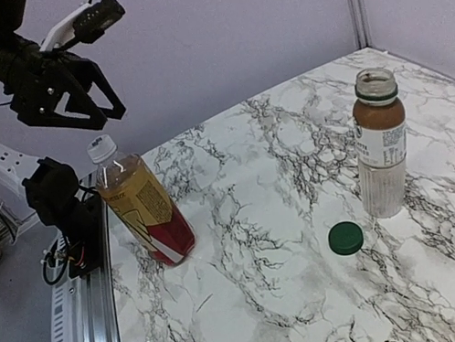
If this photo were flipped top-to-bottom, would the tall bottle at pixel 129,187 be to the right or left of the green cap at pixel 346,237?
Answer:
left
Moving the center of a region of interest from the green cap at pixel 346,237 over to the tall bottle at pixel 129,187, is the horizontal move to the right or left?
Answer:
left
